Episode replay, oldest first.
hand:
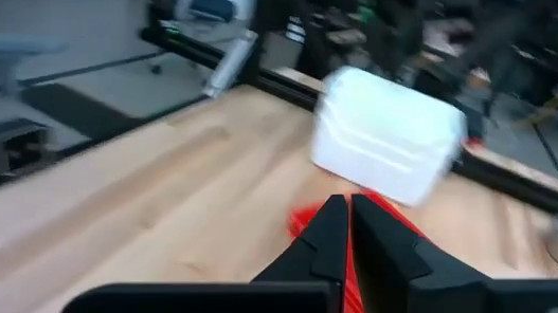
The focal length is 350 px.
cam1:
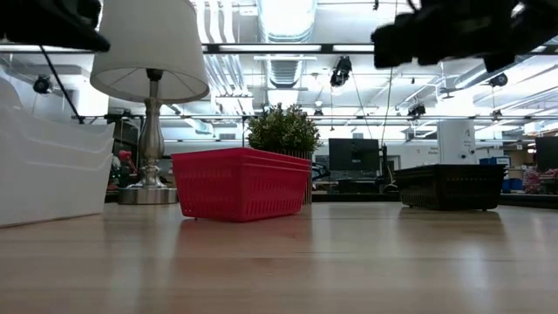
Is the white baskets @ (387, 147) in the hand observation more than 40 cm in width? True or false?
false
